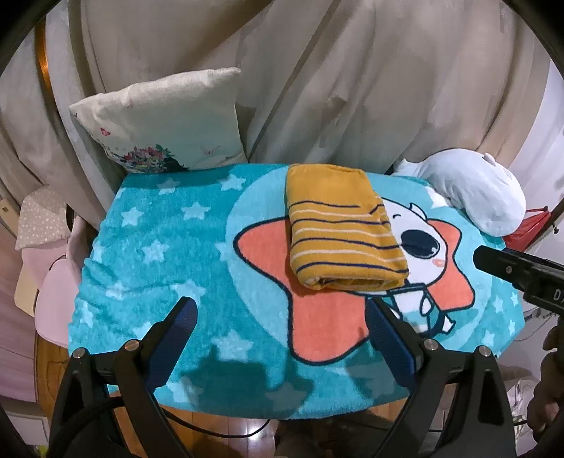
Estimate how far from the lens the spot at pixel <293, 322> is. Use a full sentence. The estimated depth of the spot at pixel <293, 322> from the camera is 32 cm.
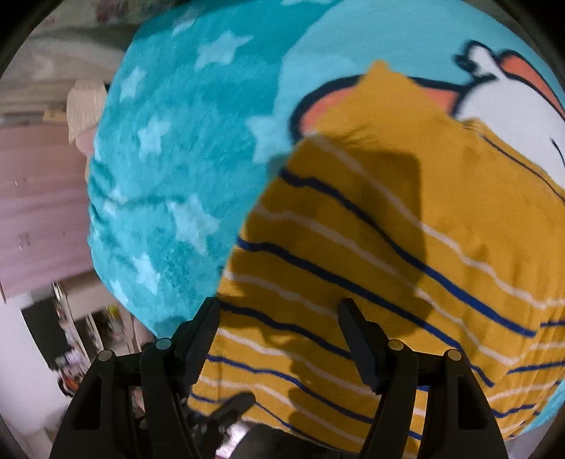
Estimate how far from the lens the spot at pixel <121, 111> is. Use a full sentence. The estimated depth of the spot at pixel <121, 111> from the camera is 20 cm.
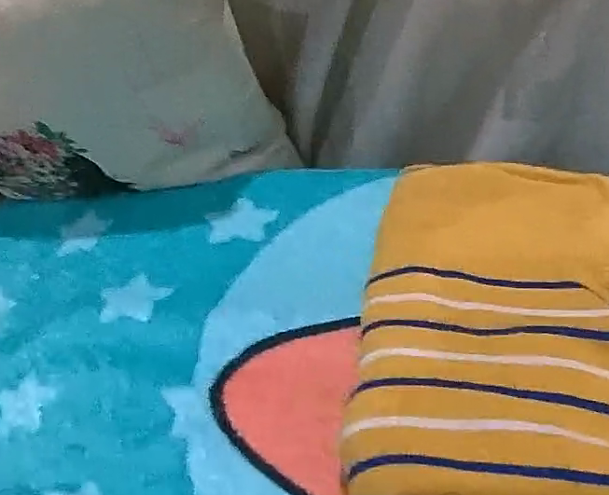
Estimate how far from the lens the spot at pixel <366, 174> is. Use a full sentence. The estimated depth of the spot at pixel <366, 174> from the camera is 49 cm.
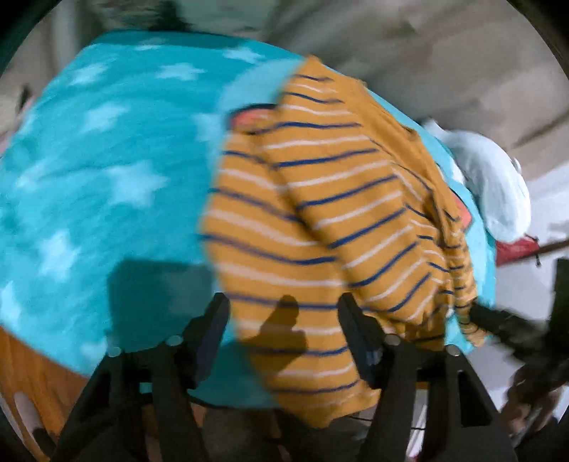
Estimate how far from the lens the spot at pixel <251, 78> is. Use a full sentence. The estimated depth of the spot at pixel <251, 78> from the camera is 25 cm.
